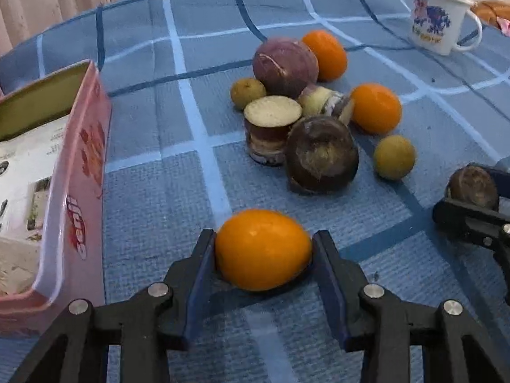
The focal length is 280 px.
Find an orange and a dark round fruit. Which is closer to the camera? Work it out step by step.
Orange: pixel (263, 249), depth ≈ 9.9 cm
Dark round fruit: pixel (321, 150), depth ≈ 13.7 cm
Depths: 9.9 < 13.7
Closer to the camera: orange
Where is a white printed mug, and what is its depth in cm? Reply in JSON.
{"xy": [440, 10], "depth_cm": 26.9}
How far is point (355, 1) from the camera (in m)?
0.382
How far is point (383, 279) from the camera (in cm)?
11.5
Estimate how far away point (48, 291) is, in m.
0.070
